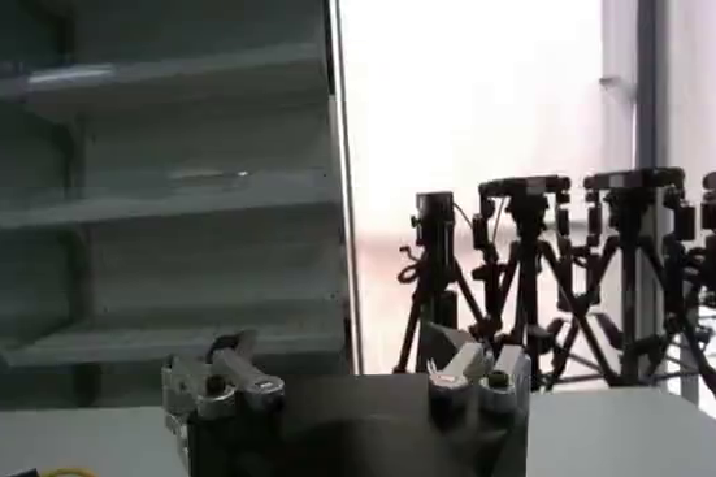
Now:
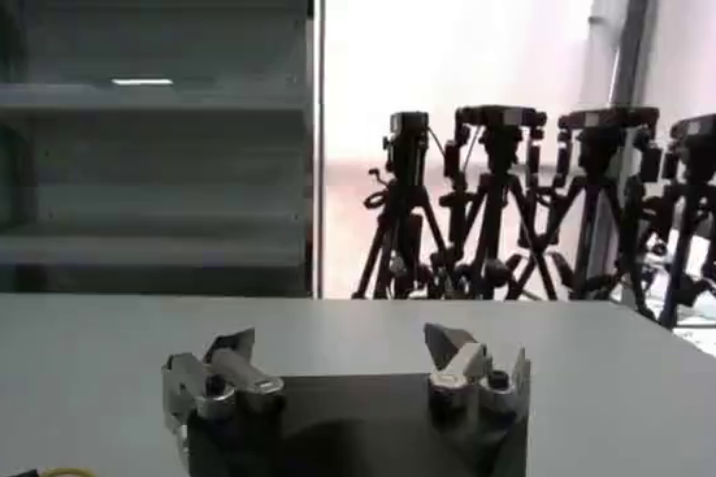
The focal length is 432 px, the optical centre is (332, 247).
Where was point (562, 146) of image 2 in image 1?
[590, 206]
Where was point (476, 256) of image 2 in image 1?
[515, 325]
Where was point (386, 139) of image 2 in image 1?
[414, 218]
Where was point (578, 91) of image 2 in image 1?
[600, 150]
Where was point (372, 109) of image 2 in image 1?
[398, 186]
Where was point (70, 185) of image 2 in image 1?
[121, 280]
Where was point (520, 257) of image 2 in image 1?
[562, 322]
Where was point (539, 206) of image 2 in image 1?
[575, 267]
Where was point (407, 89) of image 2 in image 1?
[430, 164]
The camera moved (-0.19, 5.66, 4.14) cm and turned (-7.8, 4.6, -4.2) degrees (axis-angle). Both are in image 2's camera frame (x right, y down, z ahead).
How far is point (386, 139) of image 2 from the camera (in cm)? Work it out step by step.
In image 1: (414, 218)
Lens distortion: small
Corrected for the turn = (414, 218) rotated by (7.8, -4.6, 4.2) degrees = (384, 164)
Shift in y = 164 − 139 = 25 px
Pixels from centre = 164 − 247 = -83 px
Depth = (focal length × move down − pixels from centre × move ahead) ÷ shift = (432 × 5.66 − (-83) × 4.14) ÷ 25 = (2445.12 − (-343.62)) ÷ 25 = 2788.74 ÷ 25 = 111.5 cm
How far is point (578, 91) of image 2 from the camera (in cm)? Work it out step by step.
In image 1: (600, 150)
Lens distortion: small
Corrected for the turn = (600, 150) rotated by (7.8, -4.6, 4.2) degrees = (571, 111)
Shift in y = 111 − 91 = 20 px
Pixels from centre = 111 − 247 = -136 px
Depth = (focal length × move down − pixels from centre × move ahead) ÷ shift = (432 × 5.66 − (-136) × 4.14) ÷ 20 = (2445.12 − (-563.04)) ÷ 20 = 3008.16 ÷ 20 = 150.4 cm
